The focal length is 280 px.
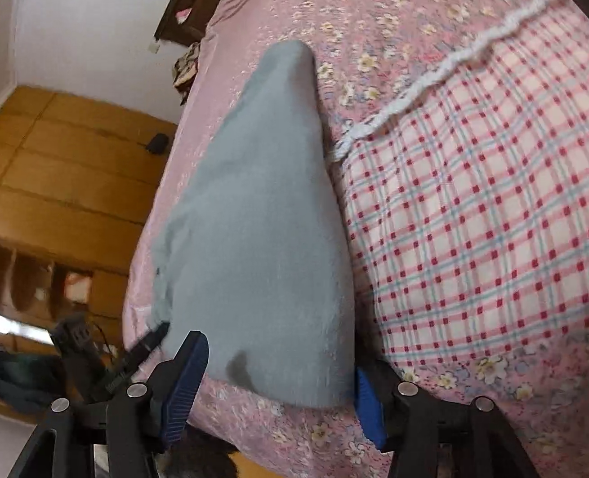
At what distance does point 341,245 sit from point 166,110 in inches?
129.12

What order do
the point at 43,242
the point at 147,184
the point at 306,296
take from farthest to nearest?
1. the point at 147,184
2. the point at 43,242
3. the point at 306,296

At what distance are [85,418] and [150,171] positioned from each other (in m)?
2.987

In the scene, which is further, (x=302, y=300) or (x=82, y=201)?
(x=82, y=201)

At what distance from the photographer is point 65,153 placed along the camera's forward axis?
6.587 feet

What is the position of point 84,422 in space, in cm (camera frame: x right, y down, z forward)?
(-6.1, 5.2, 5.0)

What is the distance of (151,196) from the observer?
2.511 meters

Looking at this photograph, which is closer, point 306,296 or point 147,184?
point 306,296

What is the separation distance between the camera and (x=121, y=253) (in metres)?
2.217

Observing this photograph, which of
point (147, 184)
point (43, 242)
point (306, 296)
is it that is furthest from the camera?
point (147, 184)

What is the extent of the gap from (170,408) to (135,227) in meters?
2.726

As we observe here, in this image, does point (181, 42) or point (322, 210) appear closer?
point (322, 210)

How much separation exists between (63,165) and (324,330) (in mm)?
3052

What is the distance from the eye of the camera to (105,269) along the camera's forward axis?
210.3 centimetres

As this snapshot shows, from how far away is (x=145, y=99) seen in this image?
2468 mm

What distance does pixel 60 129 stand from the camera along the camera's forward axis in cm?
199.1

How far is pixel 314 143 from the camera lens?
0.432 feet

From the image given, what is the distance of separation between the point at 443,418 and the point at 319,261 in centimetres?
7.3

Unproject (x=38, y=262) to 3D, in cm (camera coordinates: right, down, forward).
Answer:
(-246.2, 15.5, 183.2)

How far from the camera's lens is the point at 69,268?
1.979m

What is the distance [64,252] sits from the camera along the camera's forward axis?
1854mm

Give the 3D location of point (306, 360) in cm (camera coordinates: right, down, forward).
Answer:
(0.5, 4.7, 10.1)

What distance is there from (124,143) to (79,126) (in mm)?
613
